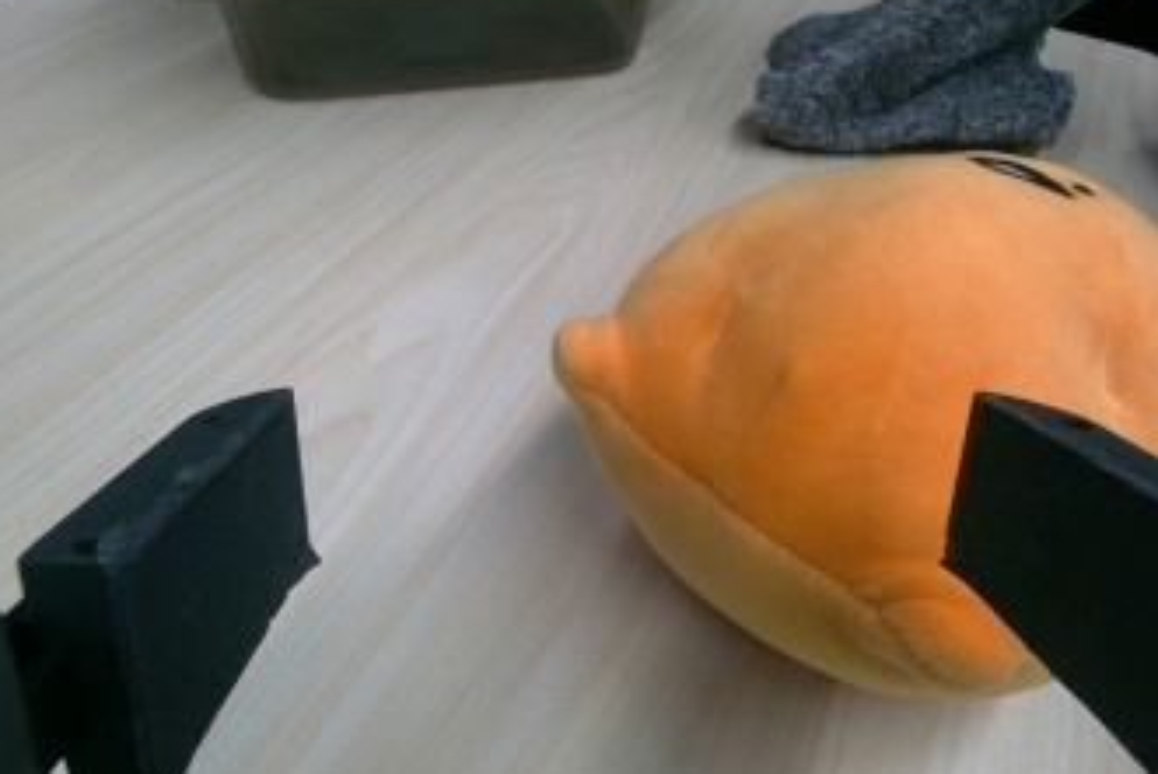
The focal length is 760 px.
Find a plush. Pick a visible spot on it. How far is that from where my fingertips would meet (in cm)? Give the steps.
Where the fingertips would meet: at (624, 425), depth ≈ 11.4 cm
Plush: at (907, 281), depth ≈ 14.2 cm
Ahead = object depth - fingertip depth = 14.2 - 11.4 = 2.8 cm
Right of the fingertips ≈ 5.6 cm
Down from the fingertips ≈ -2.5 cm
Distance = √(ahead² + right² + down²) = √(2.8² + 5.6² + (-2.5)²) = 6.7 cm
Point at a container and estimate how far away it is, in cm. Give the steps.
Pixel: (351, 22)
Edge pixels: (229, 26), (641, 26)
Span in pixels = 641 - 229 = 412 px
True span ≈ 19.1 cm
Depth = focal length · true span / span in pixels = 760 · 19.1 / 412 = 35.2 cm
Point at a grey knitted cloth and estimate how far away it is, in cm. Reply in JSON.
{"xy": [911, 71], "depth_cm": 33.8}
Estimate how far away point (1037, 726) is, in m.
0.185
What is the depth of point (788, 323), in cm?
14.4
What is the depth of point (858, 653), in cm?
13.4
